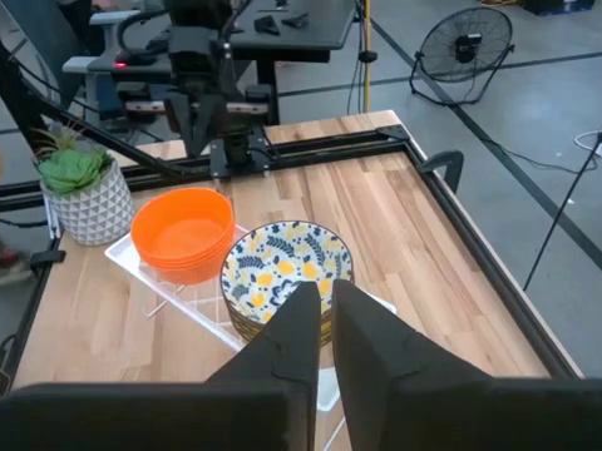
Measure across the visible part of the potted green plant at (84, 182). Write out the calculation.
Actual size ≈ 12.7 cm
Endpoints: (47, 201), (117, 166)
Size in the image = √((117 - 47)² + (201 - 166)²) = 78 px
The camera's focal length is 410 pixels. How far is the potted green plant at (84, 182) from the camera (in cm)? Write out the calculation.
Depth = focal length · actual size / size in the image = 410 · 12.7 / 78 = 66.8 cm
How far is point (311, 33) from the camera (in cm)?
107.5
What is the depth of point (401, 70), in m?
3.176
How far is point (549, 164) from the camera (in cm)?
223.4
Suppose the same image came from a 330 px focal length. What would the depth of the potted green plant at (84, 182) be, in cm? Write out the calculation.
Depth = focal length · actual size / size in the image = 330 · 12.7 / 78 = 53.7 cm
